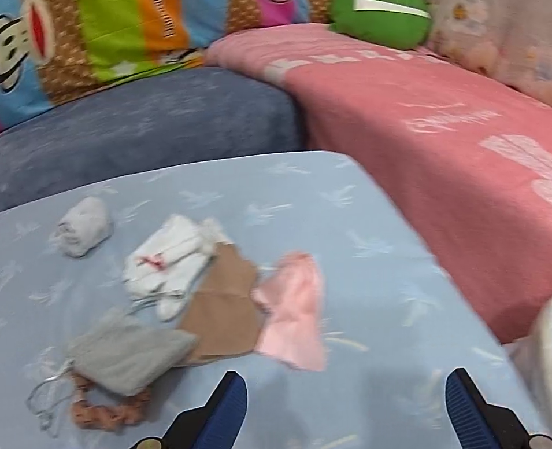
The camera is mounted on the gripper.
Prompt: Can you tell how far point (274, 144) is from the camera?
Response: 75.4 cm

Prompt: Along the camera's optical axis, how much farther is point (433, 192) than point (536, 286)?
Response: 11.9 cm

Prompt: Length of the straight line joining point (536, 286) and point (270, 162)?
Response: 39.5 cm

Prompt: Find the distance between point (136, 43) and the camera.
Response: 78.3 cm

Prompt: How far is point (473, 139) to point (274, 144)?
Response: 40.8 cm

Prompt: How far away from the viewer does point (471, 426) sit?
Response: 7.5 cm

